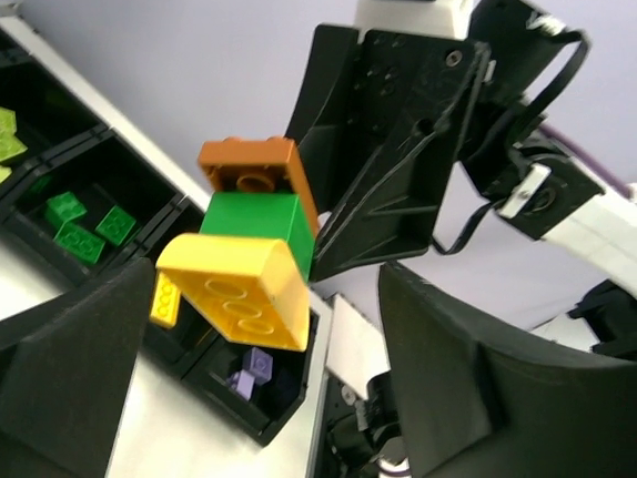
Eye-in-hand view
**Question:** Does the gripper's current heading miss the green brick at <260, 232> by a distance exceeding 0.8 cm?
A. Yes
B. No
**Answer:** A

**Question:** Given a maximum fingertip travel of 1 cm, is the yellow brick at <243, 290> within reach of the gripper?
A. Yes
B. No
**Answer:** B

